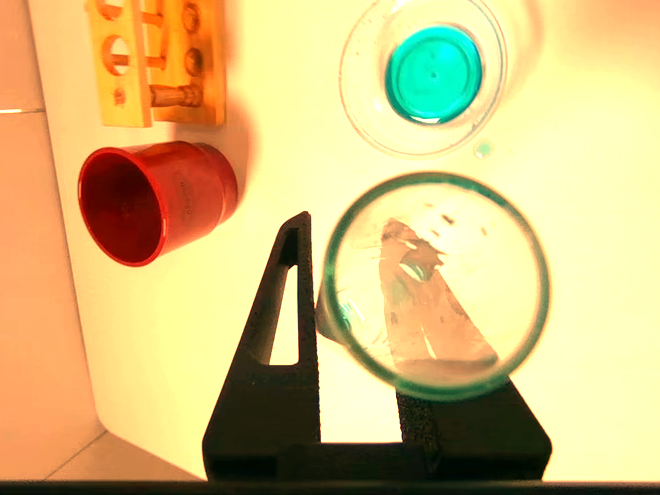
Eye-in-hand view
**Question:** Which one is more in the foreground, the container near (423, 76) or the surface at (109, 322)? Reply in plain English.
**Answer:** The container near (423, 76), I think.

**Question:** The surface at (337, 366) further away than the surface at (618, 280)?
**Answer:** yes

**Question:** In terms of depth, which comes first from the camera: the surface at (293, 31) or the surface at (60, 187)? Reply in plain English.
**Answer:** The surface at (293, 31) is closest.

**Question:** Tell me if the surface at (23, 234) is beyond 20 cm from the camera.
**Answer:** yes

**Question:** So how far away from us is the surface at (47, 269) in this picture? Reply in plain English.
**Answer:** The camera is 45 cm from the surface at (47, 269).

